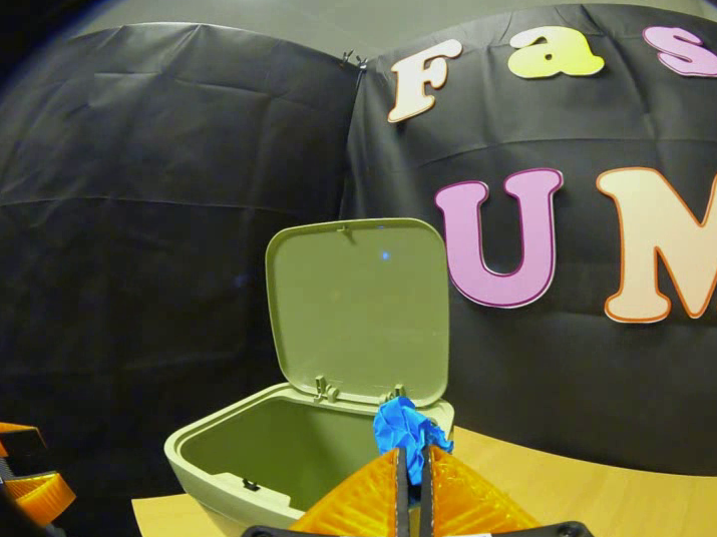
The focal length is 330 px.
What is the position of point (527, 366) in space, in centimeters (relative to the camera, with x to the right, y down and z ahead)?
(30.8, 19.4, 51.9)

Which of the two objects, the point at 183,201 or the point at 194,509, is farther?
the point at 183,201

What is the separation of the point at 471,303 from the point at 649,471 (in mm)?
526

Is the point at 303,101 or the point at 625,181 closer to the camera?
the point at 625,181

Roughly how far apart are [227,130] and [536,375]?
1067 mm

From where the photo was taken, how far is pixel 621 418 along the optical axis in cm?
35.6

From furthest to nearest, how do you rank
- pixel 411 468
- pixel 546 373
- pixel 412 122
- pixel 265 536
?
pixel 412 122 > pixel 546 373 > pixel 411 468 > pixel 265 536

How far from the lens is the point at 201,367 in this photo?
0.798 m

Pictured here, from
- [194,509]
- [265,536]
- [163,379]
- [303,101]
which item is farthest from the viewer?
[303,101]

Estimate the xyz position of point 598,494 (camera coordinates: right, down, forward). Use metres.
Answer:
(0.353, 0.371, 0.279)

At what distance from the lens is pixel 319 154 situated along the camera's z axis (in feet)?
3.353

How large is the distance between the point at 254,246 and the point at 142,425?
65.7 centimetres

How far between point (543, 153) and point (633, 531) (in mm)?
736

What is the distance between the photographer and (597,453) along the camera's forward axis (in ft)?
1.221

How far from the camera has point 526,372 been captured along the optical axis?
1.699 ft

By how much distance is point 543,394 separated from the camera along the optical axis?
486 millimetres

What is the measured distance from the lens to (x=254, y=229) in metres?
0.909

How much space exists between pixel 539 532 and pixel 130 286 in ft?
3.062

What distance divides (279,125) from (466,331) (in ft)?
2.889

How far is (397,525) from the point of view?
2.53 inches

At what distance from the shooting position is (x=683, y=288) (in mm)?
309

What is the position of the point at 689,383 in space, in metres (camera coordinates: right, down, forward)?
(0.488, 0.164, 0.272)
